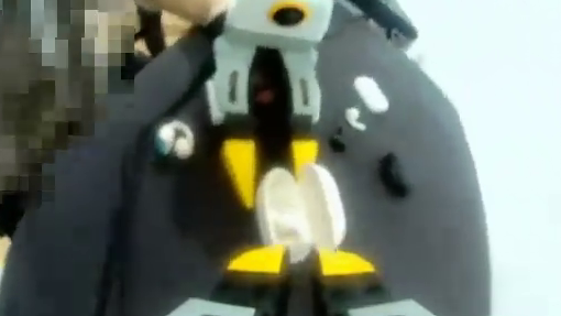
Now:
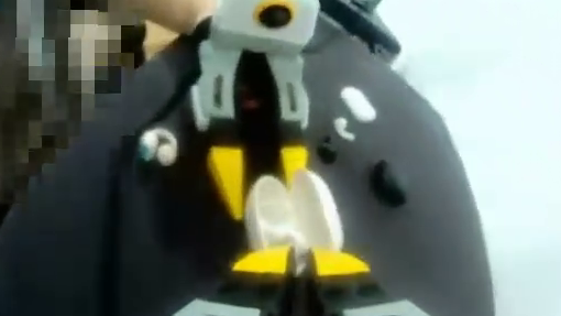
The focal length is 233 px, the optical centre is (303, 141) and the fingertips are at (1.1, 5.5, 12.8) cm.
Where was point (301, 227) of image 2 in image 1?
[309, 220]
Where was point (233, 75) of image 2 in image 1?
[247, 71]
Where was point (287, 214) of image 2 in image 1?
[295, 207]
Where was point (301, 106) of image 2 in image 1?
[313, 100]
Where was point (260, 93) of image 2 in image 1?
[273, 84]
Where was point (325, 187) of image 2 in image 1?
[332, 182]
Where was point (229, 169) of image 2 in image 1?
[241, 162]
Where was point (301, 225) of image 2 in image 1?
[309, 218]
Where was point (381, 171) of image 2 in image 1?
[388, 164]
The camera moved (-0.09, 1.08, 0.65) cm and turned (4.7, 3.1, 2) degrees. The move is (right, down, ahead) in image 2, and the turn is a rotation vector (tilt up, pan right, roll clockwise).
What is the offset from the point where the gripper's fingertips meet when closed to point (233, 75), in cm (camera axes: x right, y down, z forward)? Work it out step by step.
Match in image 1: (247, 71)
Lens distortion: small
Corrected for the turn = (247, 71) rotated by (-4.7, -3.1, -2) degrees = (233, 93)
Disparity in y = 93 - 75 = 18 px
Pixels from centre = 93 - 141 = -48 px
Depth = (focal length × move down - pixels from centre × move ahead) / disparity = (233 × 1.08 - (-48) × 0.65) / 18 = (251.64 - (-31.2)) / 18 = 282.84 / 18 = 15.7 cm
Right of the camera ≈ -4.9 cm
Down from the camera ≈ -4.7 cm
Offset = (right, down, depth) - fingertips = (-4.9, -4.7, 15.7) - (1.1, 5.5, 12.8) = (-6.0, -10.2, 2.9) cm
Would closing now pinch that exact spot? no
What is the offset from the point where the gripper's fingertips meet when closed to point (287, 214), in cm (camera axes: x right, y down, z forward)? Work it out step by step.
Match in image 1: (295, 207)
Lens distortion: small
Corrected for the turn = (295, 207) rotated by (-4.7, -3.1, -2) degrees = (285, 229)
Disparity in y = 229 - 214 = 15 px
Pixels from centre = 229 - 141 = 88 px
Depth = (focal length × move down - pixels from centre × move ahead) / disparity = (233 × 1.08 - 88 × 0.65) / 15 = (251.64 - 57.2) / 15 = 194.44 / 15 = 13.0 cm
Right of the camera ≈ -0.9 cm
Down from the camera ≈ 4.3 cm
Offset = (right, down, depth) - fingertips = (-0.9, 4.3, 13.0) - (1.1, 5.5, 12.8) = (-2.0, -1.2, 0.2) cm
Would closing now pinch that exact spot? maybe
